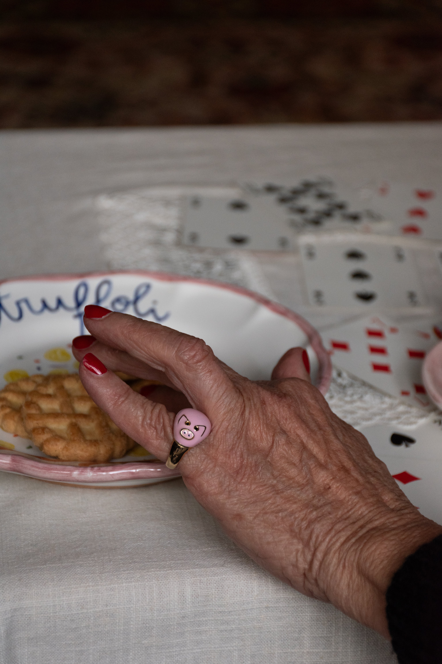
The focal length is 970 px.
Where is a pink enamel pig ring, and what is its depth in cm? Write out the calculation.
Position in the image: (187, 433)
Opposite edges: (168, 467), (199, 411)
Span in the image = √((199 - 168)² + (467 - 411)²) = 64 px
Real span ≈ 2.7 cm
Distance = focal length × real span / span in the image = 970 × 2.7 / 64 = 40.9 cm
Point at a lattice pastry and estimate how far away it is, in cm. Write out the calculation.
Position in the image: (71, 423)
Opposite edges: (27, 392), (121, 456)
Span in the image = √((121 - 27)² + (456 - 392)²) = 114 px
Real span ≈ 5.4 cm
Distance = focal length × real span / span in the image = 970 × 5.4 / 114 = 45.9 cm
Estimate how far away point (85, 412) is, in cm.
47.2
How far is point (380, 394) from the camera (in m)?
0.531
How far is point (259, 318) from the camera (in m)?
0.546
